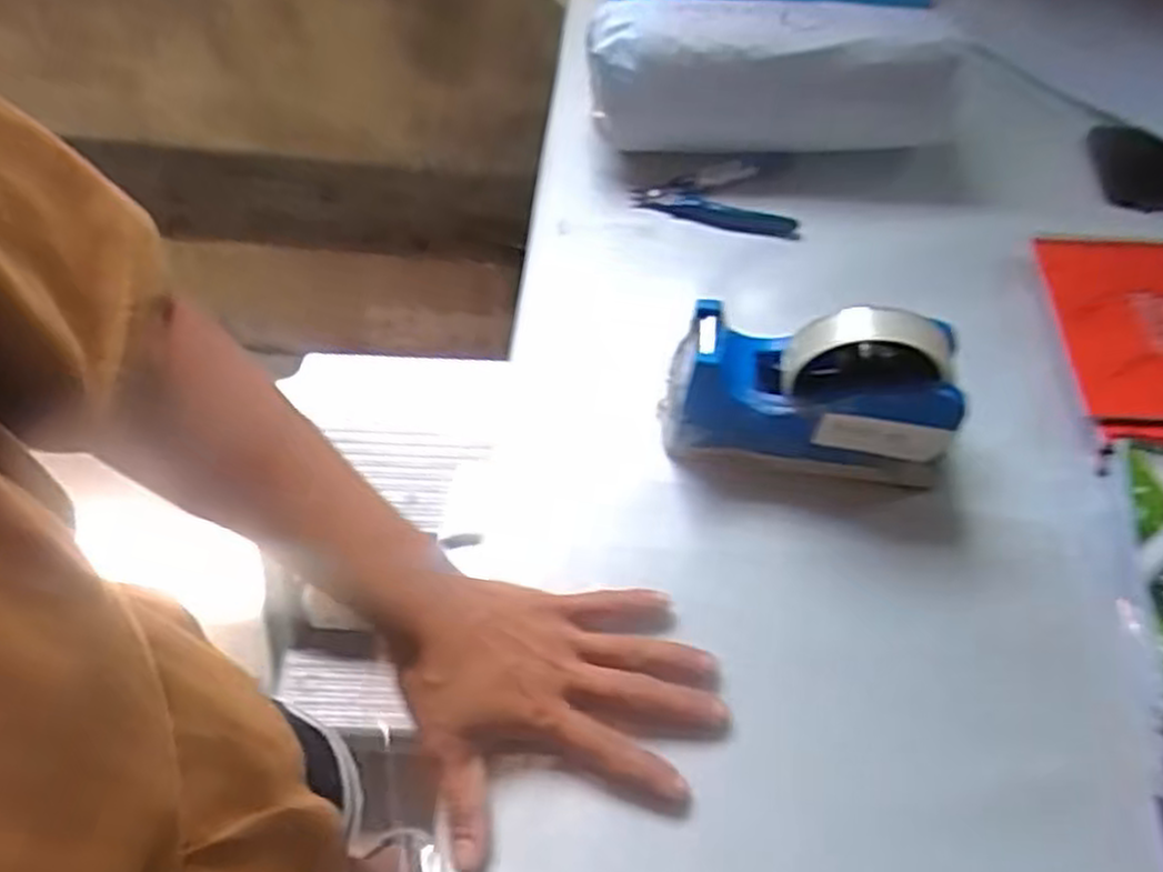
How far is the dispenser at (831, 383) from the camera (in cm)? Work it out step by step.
Edge pixels: (668, 368), (966, 407)
Physical span parallel to the image plane ~ 16.5 cm
Span in pixels = sqrt((966 - 668)**2 + (407 - 368)**2) = 301 px
Focal length ~ 840 px
Distance = focal length * physical span / span in pixels = 840 * 16.5 / 301 = 46.0 cm
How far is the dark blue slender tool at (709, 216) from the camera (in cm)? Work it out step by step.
Edge pixels: (641, 204), (799, 235)
Physical span parallel to the image plane ~ 11.7 cm
Span in pixels = sqrt((799 - 641)**2 + (235 - 204)**2) = 161 px
Distance = focal length * physical span / span in pixels = 840 * 11.7 / 161 = 61.0 cm
